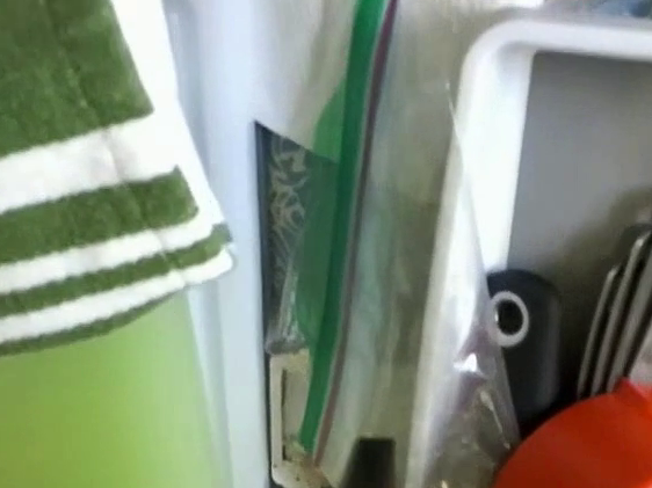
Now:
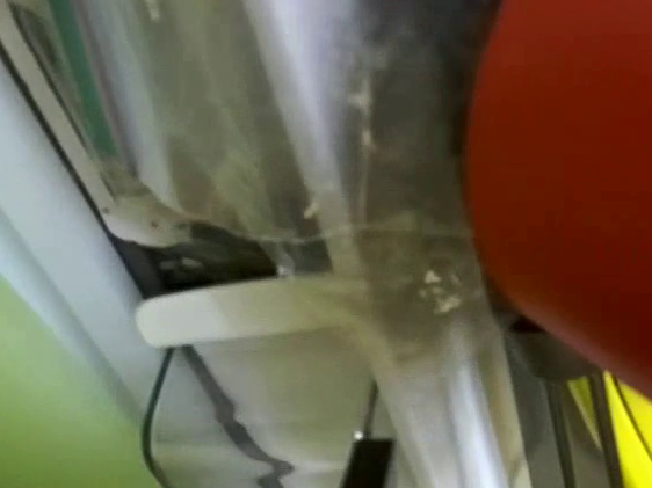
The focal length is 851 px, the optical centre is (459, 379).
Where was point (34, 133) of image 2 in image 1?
[263, 423]
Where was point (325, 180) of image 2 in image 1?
out of view
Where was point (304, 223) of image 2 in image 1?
out of view
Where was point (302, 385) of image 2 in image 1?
out of view
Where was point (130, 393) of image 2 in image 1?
out of view
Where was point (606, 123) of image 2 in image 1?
out of view
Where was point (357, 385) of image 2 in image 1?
out of view
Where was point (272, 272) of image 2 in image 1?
out of view
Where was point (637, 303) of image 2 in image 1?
out of view
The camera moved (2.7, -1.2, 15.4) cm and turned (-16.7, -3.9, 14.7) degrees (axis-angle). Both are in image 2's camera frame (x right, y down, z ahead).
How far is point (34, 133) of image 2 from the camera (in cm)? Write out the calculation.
Same point in image 1: (263, 423)
Lens distortion: small
Corrected for the turn = (263, 423) rotated by (16.7, 3.9, -14.7) degrees = (305, 217)
Parallax in x = 305 − 34 = 271 px
Pixels from centre = 305 − 459 = -154 px
Depth = (focal length × move right − pixels from centre × move ahead) ÷ parallax = (851 × 2.7 − (-154) × 15.4) ÷ 271 = (2297.7 − (-2371.6)) ÷ 271 = 4669.3 ÷ 271 = 17.2 cm
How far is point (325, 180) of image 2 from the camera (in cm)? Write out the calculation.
Same point in image 1: out of view, so can't triangulate
Depth by eye ≈ 14.3 cm
